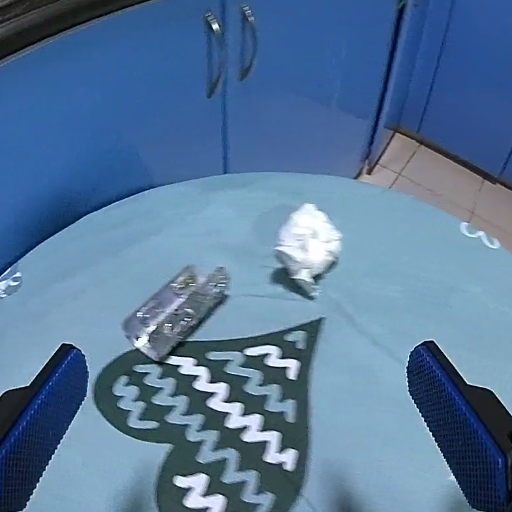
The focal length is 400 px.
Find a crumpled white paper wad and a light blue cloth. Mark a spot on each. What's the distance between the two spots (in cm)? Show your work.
Crumpled white paper wad: pixel (309, 241), depth ≈ 29.2 cm
Light blue cloth: pixel (443, 292), depth ≈ 29.4 cm
Difference in the image plane ≈ 11.9 cm
Depth difference = 29.4 - 29.2 = 0.2 cm
Distance = √(difference in the image plane² + depth difference²) = √(11.9² + 0.2²) = 11.9 cm
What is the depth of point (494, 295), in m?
0.29
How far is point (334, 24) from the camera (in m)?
0.65
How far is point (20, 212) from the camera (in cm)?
32.5
